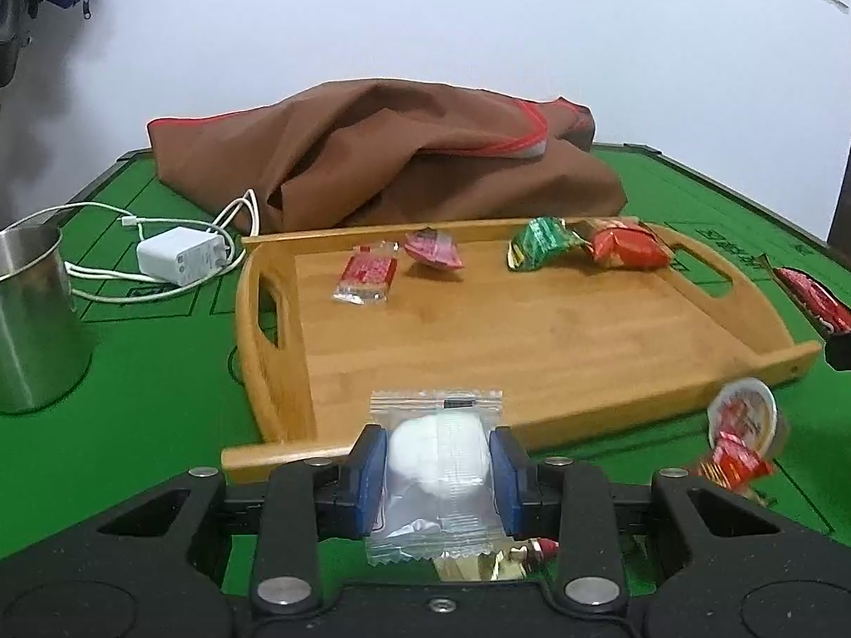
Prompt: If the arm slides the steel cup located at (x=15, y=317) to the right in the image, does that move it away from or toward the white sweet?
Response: toward

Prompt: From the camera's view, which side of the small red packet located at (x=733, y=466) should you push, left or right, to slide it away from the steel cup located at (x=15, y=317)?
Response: left

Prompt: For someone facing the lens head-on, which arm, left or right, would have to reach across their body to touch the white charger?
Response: left

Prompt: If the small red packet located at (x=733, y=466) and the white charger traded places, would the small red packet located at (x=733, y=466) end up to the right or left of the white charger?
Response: left

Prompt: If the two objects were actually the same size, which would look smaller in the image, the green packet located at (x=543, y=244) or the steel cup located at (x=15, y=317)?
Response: the green packet

